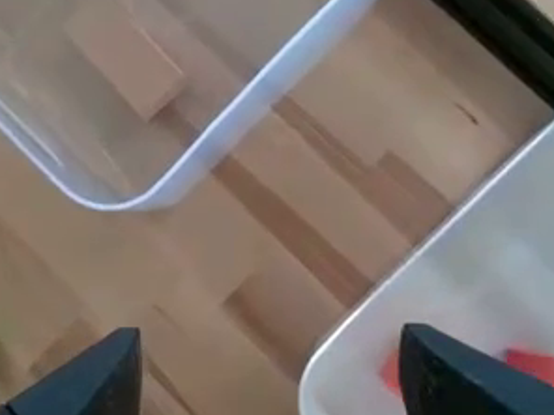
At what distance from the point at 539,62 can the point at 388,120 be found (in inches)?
2.92

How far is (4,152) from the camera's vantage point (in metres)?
0.30

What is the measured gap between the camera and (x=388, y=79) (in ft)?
1.03

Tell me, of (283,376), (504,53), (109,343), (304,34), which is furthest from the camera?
(504,53)

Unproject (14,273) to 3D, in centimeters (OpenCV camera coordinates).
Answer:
(-13.2, 3.3, 29.1)

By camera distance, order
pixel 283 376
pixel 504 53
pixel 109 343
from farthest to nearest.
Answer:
pixel 504 53 > pixel 283 376 > pixel 109 343

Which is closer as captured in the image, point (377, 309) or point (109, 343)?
point (109, 343)

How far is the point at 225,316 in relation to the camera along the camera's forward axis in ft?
0.96

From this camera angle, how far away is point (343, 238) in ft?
0.99

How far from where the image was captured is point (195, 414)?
28.5 cm

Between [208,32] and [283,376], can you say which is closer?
[283,376]

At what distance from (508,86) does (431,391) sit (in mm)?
253

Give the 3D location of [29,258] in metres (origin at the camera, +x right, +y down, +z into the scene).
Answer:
(-0.124, 0.026, 0.293)

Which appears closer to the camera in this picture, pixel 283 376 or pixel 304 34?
pixel 304 34

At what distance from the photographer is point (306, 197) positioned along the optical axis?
0.30m

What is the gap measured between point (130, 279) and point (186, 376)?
2.16 inches

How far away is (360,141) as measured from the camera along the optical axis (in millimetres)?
308

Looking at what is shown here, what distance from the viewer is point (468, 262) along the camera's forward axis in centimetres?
29.9

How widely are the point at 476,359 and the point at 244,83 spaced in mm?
238

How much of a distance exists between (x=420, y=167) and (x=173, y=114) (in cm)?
12.5

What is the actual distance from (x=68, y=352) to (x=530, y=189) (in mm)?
237

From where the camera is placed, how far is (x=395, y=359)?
0.952 ft

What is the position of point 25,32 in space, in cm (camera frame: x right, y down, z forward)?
(-13.1, -9.1, 31.0)
